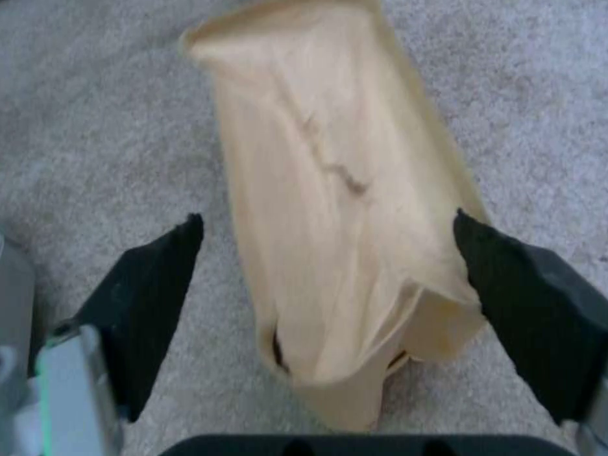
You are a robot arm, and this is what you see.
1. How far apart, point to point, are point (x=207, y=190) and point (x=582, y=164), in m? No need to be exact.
Point (x=207, y=190) and point (x=582, y=164) are 0.25m apart.
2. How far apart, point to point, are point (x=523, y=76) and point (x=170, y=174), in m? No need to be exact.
Point (x=523, y=76) and point (x=170, y=174) are 0.29m apart.
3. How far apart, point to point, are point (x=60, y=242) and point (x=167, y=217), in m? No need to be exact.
Point (x=60, y=242) and point (x=167, y=217) are 0.09m apart.
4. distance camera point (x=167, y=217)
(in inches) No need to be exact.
Seen from the camera, point (x=167, y=217) lies at a depth of 10in.
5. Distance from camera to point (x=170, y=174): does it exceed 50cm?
no
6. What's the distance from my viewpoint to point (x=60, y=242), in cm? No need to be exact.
The camera is separated from point (x=60, y=242) by 25cm.
